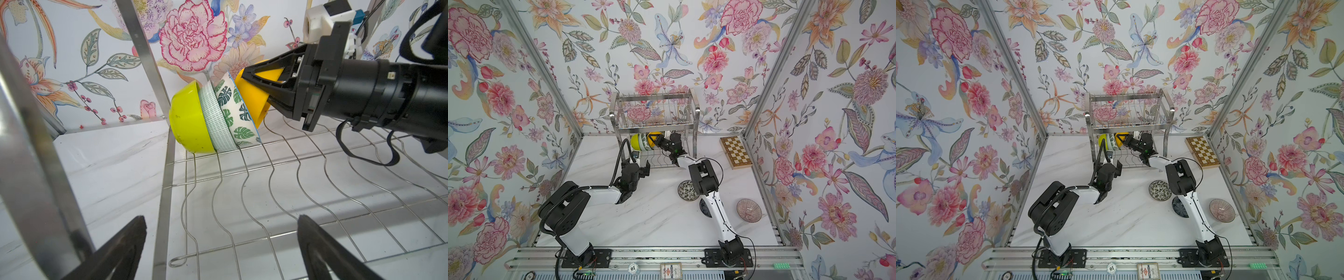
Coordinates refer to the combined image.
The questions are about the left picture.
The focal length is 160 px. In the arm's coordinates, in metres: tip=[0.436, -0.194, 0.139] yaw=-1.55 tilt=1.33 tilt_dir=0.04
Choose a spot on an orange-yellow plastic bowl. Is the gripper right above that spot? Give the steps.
Orange-yellow plastic bowl: pixel (250, 97)
Spot straight below the gripper: (233, 277)
Gap right in the picture ~ 0.042 m
Gap up in the picture ~ 0.160 m
Picture right, in the arm's axes = (cos(yaw), sin(yaw)) = (cos(-1.55), sin(-1.55)) = (0.021, -1.000)
Picture up, in the arm's axes = (-sin(yaw), cos(yaw)) = (1.000, 0.021)
Move = gap right * picture right + gap up * picture up = 0.042 * (0.021, -1.000) + 0.160 * (1.000, 0.021) = (0.161, -0.039) m
New position = tip + move = (0.436, -0.194) + (0.161, -0.039) = (0.597, -0.233) m
Length of the move = sqrt(0.161**2 + (-0.039)**2) = 0.166 m
Lined up (within 0.02 m)? 0.166 >= 0.02, so no
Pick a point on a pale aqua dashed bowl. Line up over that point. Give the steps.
Pale aqua dashed bowl: pixel (216, 116)
Spot straight below the gripper: (233, 277)
Gap right in the picture ~ -0.006 m
Gap up in the picture ~ 0.134 m
Picture right, in the arm's axes = (cos(yaw), sin(yaw)) = (cos(-1.55), sin(-1.55)) = (0.021, -1.000)
Picture up, in the arm's axes = (-sin(yaw), cos(yaw)) = (1.000, 0.021)
Move = gap right * picture right + gap up * picture up = -0.006 * (0.021, -1.000) + 0.134 * (1.000, 0.021) = (0.134, 0.009) m
New position = tip + move = (0.436, -0.194) + (0.134, 0.009) = (0.570, -0.185) m
Length of the move = sqrt(0.134**2 + 0.009**2) = 0.134 m
Lined up before the move (within 0.02 m)? 0.134 >= 0.02, so no
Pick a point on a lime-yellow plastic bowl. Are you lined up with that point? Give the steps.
Lime-yellow plastic bowl: pixel (189, 121)
Spot straight below the gripper: (233, 277)
Gap right in the picture ~ -0.041 m
Gap up in the picture ~ 0.132 m
Picture right, in the arm's axes = (cos(yaw), sin(yaw)) = (cos(-1.55), sin(-1.55)) = (0.021, -1.000)
Picture up, in the arm's axes = (-sin(yaw), cos(yaw)) = (1.000, 0.021)
Move = gap right * picture right + gap up * picture up = -0.041 * (0.021, -1.000) + 0.132 * (1.000, 0.021) = (0.131, 0.044) m
New position = tip + move = (0.436, -0.194) + (0.131, 0.044) = (0.567, -0.150) m
Length of the move = sqrt(0.131**2 + 0.044**2) = 0.138 m
Lined up (within 0.02 m)? 0.138 >= 0.02, so no
